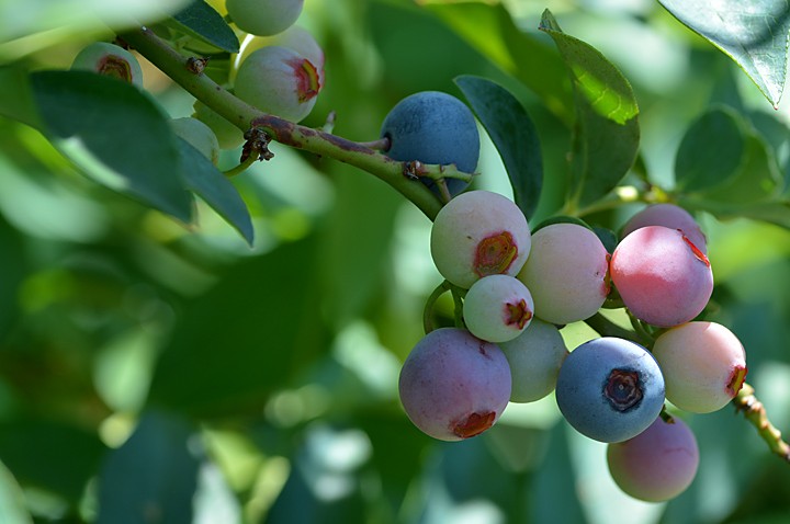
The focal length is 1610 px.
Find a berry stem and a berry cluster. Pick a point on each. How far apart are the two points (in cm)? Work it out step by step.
Berry stem: at (289, 128), depth ≈ 22.4 cm
Berry cluster: at (556, 297), depth ≈ 22.8 cm
Offset across the image ≈ 4.5 cm
Depth offset = 22.8 − 22.4 = 0.4 cm
Total distance = √(offset across the image² + depth offset²) = √(4.5² + 0.4²) = 4.5 cm
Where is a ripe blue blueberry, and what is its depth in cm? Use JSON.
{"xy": [610, 389], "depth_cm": 22.3}
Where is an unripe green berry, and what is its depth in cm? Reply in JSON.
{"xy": [478, 238], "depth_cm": 22.1}
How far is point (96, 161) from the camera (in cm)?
19.2
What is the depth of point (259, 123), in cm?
22.5
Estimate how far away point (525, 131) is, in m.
0.267
